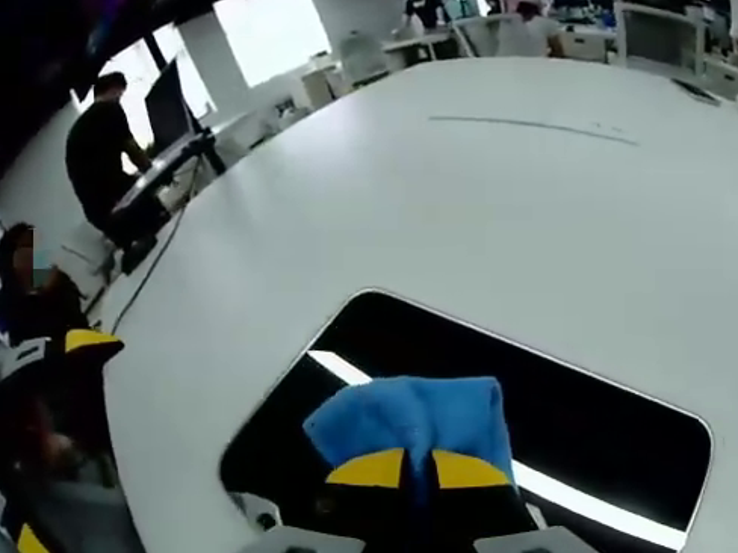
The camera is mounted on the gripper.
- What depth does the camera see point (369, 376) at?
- 0.17 m
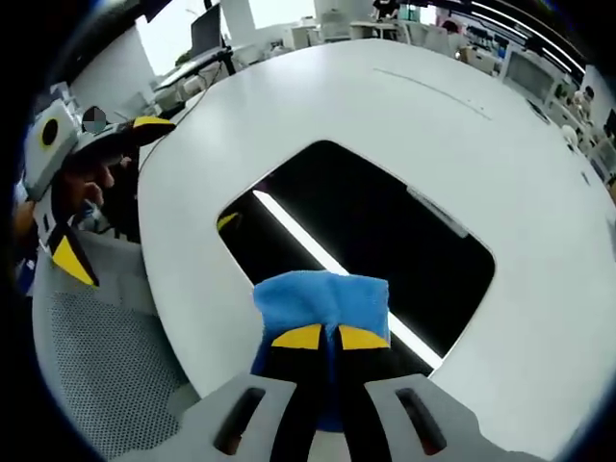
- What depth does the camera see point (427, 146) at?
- 0.21 m
